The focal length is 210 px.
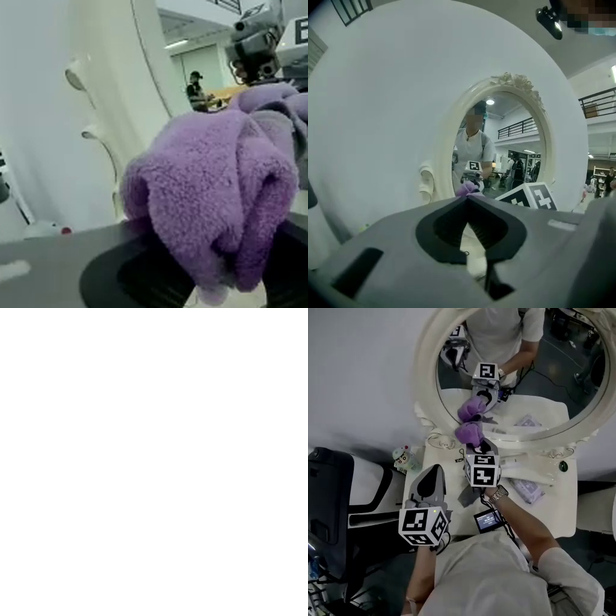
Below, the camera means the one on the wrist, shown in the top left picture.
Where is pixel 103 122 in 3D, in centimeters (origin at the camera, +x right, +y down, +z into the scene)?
(-4.6, -2.7, 19.6)

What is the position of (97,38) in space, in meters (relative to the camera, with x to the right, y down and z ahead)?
(-0.054, -0.097, 0.173)

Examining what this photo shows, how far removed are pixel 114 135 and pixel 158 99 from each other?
49 mm

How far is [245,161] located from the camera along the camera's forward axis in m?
0.076

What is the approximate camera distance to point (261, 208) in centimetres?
7.5

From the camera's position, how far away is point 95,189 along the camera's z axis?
0.985 ft

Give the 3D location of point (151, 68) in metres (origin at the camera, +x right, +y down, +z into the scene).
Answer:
(-0.005, -0.073, 0.177)

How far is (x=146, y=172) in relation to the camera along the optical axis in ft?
0.280

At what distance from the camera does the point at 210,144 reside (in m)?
0.082

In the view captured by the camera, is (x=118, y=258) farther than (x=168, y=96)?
No

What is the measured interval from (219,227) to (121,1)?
0.621 ft

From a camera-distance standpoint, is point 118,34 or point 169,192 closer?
point 169,192

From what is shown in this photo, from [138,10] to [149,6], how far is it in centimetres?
1.2

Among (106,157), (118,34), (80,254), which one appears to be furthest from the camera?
(106,157)

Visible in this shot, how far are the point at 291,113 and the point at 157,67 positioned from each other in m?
0.121

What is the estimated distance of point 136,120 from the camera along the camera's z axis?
0.172 m

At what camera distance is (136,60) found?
17.3cm

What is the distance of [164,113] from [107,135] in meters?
0.057

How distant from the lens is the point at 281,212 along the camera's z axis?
72 mm

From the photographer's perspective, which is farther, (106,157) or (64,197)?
(64,197)

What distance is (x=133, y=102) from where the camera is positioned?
6.79 inches

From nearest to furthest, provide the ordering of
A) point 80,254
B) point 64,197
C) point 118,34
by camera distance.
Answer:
point 80,254 → point 118,34 → point 64,197

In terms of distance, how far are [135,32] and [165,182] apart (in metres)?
0.148
